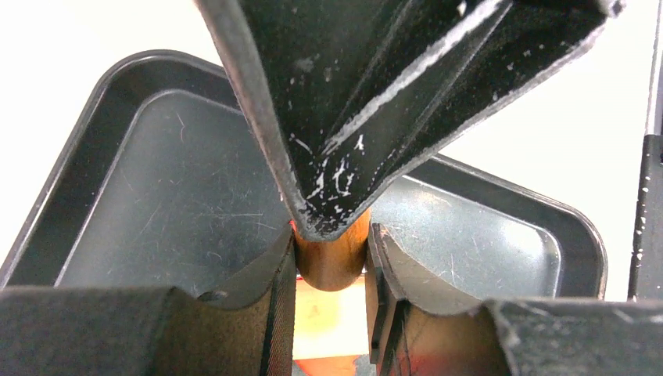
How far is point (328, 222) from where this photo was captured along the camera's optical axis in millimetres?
88

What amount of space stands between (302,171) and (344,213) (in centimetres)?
2.0

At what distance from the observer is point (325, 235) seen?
0.093 m

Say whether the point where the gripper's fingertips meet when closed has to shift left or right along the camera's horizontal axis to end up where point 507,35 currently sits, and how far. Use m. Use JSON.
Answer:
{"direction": "right", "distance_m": 0.032}

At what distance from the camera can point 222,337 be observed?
45 millimetres

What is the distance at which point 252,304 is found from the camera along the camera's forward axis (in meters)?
0.063

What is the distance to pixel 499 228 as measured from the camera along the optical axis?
0.805ft

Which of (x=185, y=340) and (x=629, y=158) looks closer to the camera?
(x=185, y=340)

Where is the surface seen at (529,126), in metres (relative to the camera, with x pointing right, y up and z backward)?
(0.151, 0.048, -0.264)

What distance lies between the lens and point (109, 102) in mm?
189

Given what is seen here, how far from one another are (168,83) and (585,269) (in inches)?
12.19

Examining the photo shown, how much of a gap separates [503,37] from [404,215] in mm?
177

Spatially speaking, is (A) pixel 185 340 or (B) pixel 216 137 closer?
(A) pixel 185 340

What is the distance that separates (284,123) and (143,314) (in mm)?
39

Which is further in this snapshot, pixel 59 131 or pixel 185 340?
pixel 59 131

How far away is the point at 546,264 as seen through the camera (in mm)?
249

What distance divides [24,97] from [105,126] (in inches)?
2.23

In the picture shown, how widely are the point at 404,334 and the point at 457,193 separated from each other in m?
0.189

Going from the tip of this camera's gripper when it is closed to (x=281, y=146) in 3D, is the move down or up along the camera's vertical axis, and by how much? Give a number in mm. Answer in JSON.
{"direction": "up", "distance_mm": 27}

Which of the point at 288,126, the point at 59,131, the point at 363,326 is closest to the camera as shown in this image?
the point at 288,126

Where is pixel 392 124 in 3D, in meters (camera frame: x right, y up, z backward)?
(0.012, 0.014, -0.073)

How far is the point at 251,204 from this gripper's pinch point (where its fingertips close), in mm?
85

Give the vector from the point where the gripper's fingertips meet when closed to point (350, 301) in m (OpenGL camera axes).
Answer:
(0.007, -0.037, -0.017)

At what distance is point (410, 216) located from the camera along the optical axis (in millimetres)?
234

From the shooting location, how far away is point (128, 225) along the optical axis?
0.199 m

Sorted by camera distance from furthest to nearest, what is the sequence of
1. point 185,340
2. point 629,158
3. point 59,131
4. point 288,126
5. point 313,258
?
point 629,158
point 59,131
point 313,258
point 288,126
point 185,340

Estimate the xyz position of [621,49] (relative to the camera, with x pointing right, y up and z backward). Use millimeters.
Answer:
(249, 121, -293)
